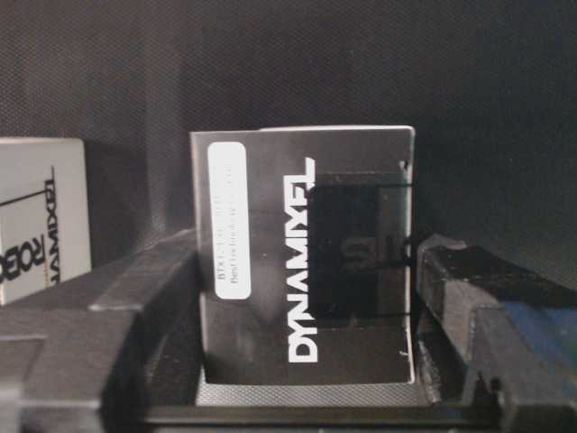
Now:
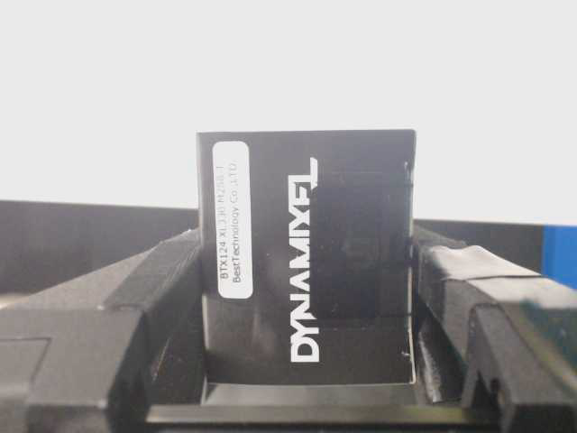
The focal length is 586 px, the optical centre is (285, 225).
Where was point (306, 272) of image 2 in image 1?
moved
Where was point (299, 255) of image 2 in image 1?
moved
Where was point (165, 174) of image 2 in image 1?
out of view
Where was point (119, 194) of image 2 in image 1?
out of view
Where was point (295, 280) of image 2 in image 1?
moved
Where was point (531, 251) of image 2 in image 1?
out of view
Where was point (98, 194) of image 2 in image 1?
out of view
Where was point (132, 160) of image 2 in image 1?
out of view
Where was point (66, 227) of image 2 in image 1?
out of view
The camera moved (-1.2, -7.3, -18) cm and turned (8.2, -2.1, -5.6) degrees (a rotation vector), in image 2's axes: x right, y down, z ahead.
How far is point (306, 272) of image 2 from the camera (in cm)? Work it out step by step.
In image 1: it moved, so can't triangulate
Depth by eye: about 14.1 cm
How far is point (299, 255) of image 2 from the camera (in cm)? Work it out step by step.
In image 1: it moved, so can't triangulate
Depth by eye: about 14.1 cm
